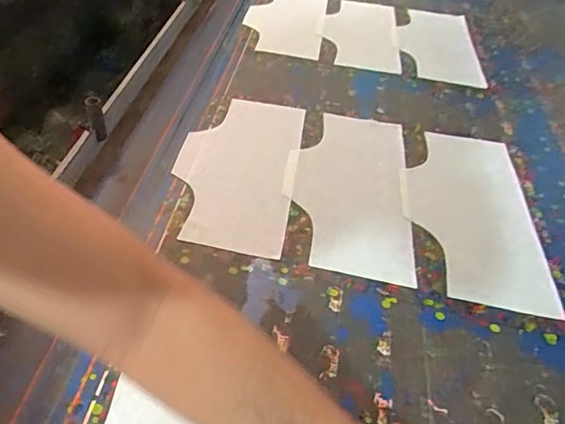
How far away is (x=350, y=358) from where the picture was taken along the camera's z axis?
485 mm

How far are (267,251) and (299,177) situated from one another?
5.92 inches

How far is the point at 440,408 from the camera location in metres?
0.464

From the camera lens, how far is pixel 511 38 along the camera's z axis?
1.135 metres

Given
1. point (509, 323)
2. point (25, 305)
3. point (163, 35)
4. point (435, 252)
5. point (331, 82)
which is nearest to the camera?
point (25, 305)

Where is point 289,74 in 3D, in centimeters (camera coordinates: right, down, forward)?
(1.0, -24.6, 88.1)

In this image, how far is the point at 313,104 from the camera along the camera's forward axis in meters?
0.807

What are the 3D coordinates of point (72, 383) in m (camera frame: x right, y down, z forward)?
(-0.190, 0.155, 0.412)

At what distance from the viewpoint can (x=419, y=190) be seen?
0.689 meters

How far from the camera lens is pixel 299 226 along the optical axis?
60.2cm

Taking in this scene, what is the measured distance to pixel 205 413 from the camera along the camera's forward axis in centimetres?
31.9

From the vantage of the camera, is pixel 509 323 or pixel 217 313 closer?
pixel 217 313

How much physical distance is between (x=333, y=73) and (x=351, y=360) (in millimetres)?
567

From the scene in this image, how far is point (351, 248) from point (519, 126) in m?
0.481

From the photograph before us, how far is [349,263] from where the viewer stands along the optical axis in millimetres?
564

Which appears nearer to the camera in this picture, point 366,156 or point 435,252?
point 435,252

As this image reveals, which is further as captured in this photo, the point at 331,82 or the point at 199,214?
the point at 331,82

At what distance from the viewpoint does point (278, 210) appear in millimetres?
618

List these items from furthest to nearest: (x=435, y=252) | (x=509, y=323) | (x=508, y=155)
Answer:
(x=508, y=155)
(x=435, y=252)
(x=509, y=323)

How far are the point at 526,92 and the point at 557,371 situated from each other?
636mm

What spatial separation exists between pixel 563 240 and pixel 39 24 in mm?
1441

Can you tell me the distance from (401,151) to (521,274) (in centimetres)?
23.8

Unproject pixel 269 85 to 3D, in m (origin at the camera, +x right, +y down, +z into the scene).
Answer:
(-0.026, -0.229, 0.884)
